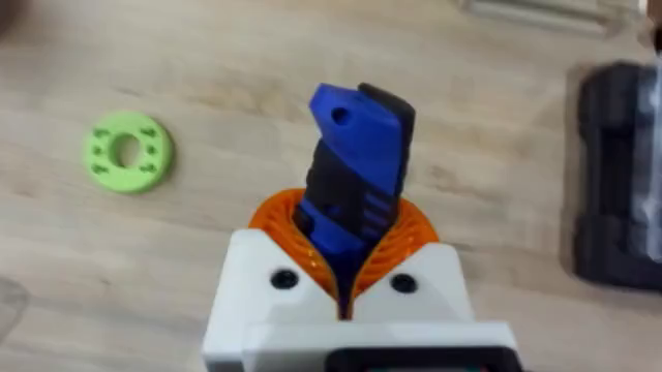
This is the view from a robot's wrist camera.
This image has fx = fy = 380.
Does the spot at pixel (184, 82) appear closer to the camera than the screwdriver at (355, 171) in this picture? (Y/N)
N
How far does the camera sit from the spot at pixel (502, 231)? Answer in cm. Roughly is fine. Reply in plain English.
The range from the camera to the spot at pixel (502, 231) is 44 cm.
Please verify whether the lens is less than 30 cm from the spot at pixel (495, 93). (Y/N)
N
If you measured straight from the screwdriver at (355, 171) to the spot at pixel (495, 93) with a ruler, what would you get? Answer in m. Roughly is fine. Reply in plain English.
Going straight from the screwdriver at (355, 171) to the spot at pixel (495, 93) covers 0.36 m.
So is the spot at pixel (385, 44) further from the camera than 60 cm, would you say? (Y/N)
N
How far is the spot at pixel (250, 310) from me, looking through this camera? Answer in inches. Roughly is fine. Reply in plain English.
The spot at pixel (250, 310) has a depth from the camera of 5 in.
